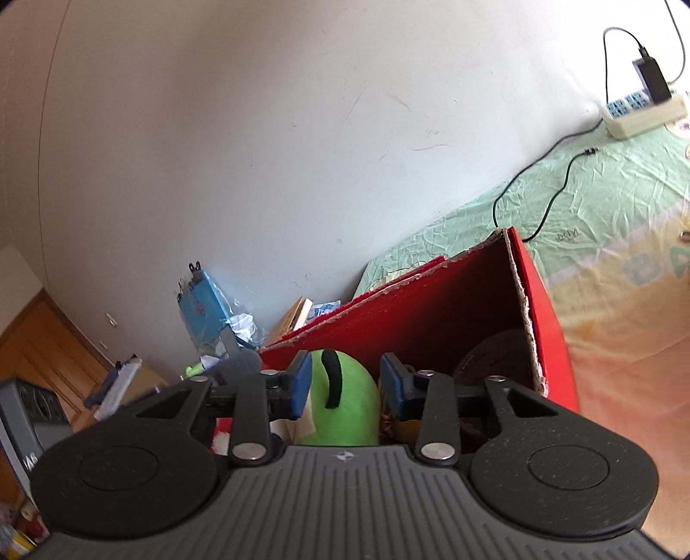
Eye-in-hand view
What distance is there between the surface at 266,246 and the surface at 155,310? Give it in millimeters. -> 727 millimetres.
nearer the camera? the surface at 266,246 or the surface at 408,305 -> The surface at 408,305.
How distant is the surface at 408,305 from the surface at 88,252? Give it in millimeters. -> 1501 millimetres.
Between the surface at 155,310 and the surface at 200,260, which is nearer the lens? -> The surface at 200,260.
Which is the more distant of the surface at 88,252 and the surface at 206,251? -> The surface at 88,252.
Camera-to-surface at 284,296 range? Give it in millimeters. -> 886 millimetres.
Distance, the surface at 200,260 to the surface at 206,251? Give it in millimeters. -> 51 millimetres.
